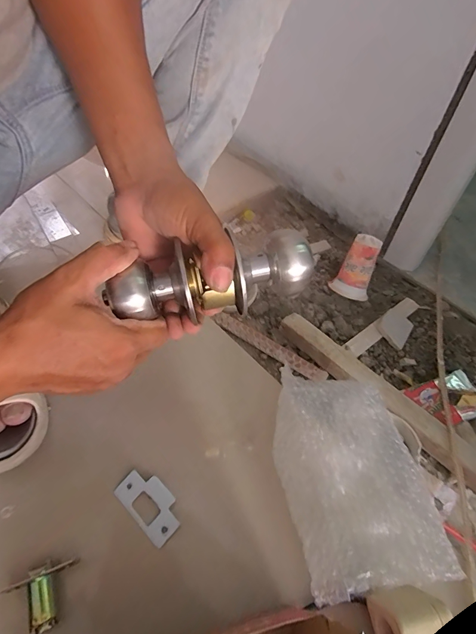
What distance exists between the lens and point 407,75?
516 mm

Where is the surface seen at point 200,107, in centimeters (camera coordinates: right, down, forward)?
(-4.0, -22.6, 38.2)

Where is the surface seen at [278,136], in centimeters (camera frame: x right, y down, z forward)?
(8.0, -36.2, 70.9)

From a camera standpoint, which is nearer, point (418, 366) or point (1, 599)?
point (1, 599)

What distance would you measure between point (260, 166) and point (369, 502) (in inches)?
27.65

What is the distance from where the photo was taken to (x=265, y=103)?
0.691 metres

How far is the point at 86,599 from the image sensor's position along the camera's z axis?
29.2 cm

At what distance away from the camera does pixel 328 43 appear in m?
0.590

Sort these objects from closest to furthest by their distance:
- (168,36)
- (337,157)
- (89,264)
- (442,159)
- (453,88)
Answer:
(89,264) → (168,36) → (453,88) → (442,159) → (337,157)

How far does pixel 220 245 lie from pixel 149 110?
0.122 metres

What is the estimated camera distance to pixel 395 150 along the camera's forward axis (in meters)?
0.559

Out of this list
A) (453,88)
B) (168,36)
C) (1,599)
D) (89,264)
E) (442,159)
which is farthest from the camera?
(442,159)

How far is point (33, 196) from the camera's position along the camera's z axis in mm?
650

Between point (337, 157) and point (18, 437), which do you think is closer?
point (18, 437)

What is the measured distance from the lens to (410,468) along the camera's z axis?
320 mm

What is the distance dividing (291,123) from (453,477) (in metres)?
0.634

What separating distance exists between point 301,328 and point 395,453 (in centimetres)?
22.0

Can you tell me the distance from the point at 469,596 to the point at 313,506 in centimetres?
15.8

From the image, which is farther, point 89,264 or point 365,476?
point 365,476

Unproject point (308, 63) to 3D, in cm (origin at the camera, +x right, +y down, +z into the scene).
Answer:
(12.2, -43.8, 61.5)

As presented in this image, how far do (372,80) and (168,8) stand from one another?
1.258ft

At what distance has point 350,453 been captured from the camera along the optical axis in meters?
0.331

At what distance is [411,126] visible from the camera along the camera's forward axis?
1.736ft
